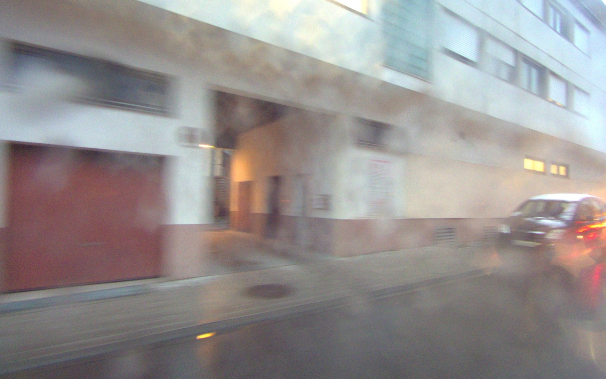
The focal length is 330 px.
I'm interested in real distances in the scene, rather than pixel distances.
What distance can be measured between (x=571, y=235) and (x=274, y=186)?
27.5 feet

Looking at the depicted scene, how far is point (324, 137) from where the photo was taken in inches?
344

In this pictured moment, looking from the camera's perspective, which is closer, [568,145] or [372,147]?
[372,147]

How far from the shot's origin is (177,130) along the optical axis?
19.5 feet

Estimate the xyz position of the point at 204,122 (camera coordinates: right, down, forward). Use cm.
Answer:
(-185, -121, 621)

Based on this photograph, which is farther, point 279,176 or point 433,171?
point 279,176

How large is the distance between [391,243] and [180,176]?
588cm

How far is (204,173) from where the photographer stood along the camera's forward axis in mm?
6193

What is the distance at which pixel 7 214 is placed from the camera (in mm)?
4820

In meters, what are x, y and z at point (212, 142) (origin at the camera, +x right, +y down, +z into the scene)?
(-3.65, -1.80, 13.28)

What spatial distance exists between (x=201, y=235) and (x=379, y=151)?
17.2 ft

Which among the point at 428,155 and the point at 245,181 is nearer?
the point at 428,155

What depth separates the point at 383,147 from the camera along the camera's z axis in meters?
9.08

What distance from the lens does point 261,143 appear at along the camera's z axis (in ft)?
38.9

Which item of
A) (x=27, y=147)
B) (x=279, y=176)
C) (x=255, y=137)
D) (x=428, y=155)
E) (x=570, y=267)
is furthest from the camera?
(x=255, y=137)

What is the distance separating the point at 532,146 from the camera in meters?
14.3

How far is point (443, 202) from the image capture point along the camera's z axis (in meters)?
10.5

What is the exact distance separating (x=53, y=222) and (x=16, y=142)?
1233mm

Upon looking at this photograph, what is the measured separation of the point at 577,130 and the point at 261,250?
15.7 meters

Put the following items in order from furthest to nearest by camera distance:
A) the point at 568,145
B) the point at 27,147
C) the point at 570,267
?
the point at 568,145
the point at 570,267
the point at 27,147

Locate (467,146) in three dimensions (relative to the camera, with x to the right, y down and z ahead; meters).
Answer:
(5.70, -1.43, 11.38)

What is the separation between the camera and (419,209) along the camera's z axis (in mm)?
9813

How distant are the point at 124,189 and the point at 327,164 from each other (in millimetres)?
4766
